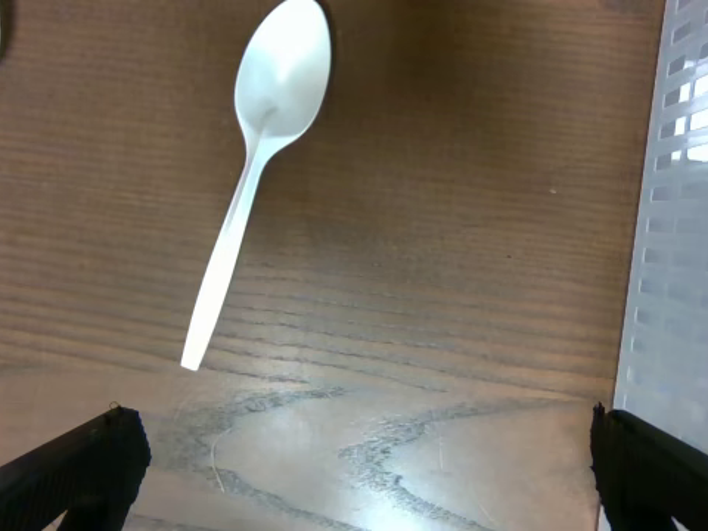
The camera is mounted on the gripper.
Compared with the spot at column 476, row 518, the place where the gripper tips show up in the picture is higher.
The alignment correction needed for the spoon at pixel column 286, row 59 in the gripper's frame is 1.3 in left and 2.4 in up.
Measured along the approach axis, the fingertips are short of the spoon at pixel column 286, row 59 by 6.0 in.
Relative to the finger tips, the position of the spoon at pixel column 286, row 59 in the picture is higher.
